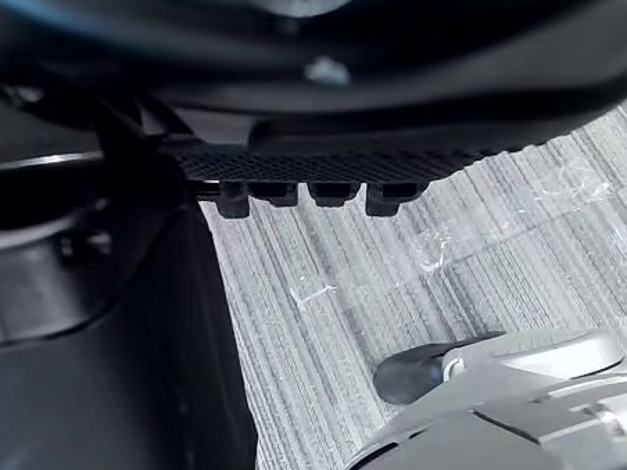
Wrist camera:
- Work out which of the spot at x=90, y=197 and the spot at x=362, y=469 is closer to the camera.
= spot at x=90, y=197
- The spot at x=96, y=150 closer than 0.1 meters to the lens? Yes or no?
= yes
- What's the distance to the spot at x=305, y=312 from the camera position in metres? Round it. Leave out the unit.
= 0.61
